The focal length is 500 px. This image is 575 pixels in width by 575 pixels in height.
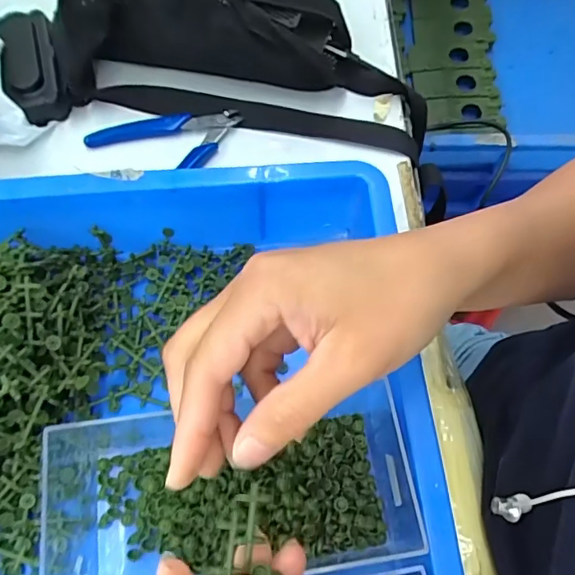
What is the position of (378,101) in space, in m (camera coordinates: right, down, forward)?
(0.079, -0.161, 0.447)

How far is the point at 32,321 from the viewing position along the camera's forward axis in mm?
288

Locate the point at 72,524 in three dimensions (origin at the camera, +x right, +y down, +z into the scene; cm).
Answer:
(-12.6, 14.0, 29.2)

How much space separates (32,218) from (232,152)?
167mm

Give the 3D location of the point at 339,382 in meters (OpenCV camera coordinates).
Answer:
(0.021, 0.038, 0.196)

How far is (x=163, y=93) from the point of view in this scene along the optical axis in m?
0.42

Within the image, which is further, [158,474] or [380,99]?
[380,99]

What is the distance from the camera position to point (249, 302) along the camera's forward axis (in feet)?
0.65

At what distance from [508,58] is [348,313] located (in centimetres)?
63.2

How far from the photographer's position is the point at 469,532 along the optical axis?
0.30 m

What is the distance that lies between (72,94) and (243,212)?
0.606 ft

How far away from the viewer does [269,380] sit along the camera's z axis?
251 millimetres

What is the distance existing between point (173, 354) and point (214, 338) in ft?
0.12

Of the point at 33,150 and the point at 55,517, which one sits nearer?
the point at 55,517

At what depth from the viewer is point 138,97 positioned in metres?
0.42

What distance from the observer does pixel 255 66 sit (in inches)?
16.24

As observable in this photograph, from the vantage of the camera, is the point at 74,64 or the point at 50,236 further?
the point at 74,64

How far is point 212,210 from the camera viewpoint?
345mm

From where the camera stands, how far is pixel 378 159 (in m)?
0.43

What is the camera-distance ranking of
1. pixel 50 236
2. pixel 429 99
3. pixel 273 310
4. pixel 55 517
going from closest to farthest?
pixel 273 310, pixel 55 517, pixel 50 236, pixel 429 99

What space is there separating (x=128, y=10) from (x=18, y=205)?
17.2 cm

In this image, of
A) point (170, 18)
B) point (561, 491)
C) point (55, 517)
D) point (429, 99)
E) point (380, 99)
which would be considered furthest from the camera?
point (429, 99)

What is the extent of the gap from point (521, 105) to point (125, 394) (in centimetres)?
58.7
